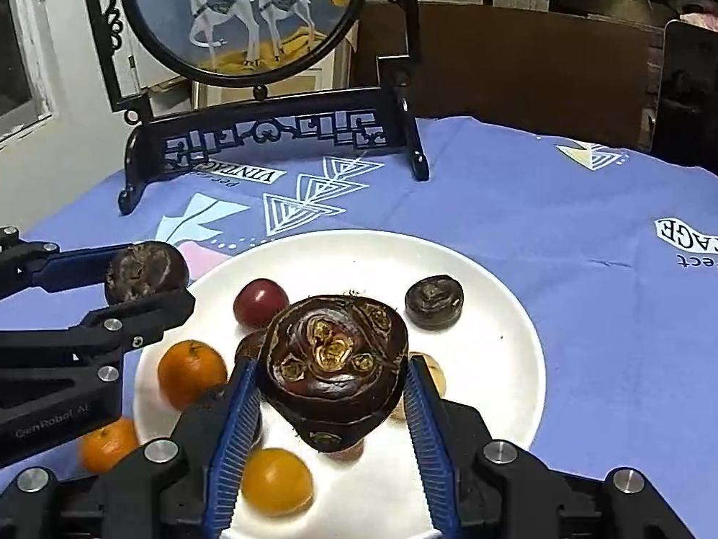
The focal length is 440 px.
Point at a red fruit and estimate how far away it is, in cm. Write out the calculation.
Location: (259, 300)
Edges: (239, 322), (277, 284)
Span in pixels = √((277 - 239)² + (322 - 284)²) = 54 px
Actual span ≈ 3.8 cm
Distance = focal length · actual span / span in pixels = 440 · 3.8 / 54 = 31.0 cm
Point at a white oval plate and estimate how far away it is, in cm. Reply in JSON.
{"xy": [367, 511], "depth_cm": 20.5}
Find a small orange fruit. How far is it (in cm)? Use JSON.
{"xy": [276, 478], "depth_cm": 19.4}
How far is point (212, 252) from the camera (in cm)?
42.5
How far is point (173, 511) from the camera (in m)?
0.061
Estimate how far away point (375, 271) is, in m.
0.354
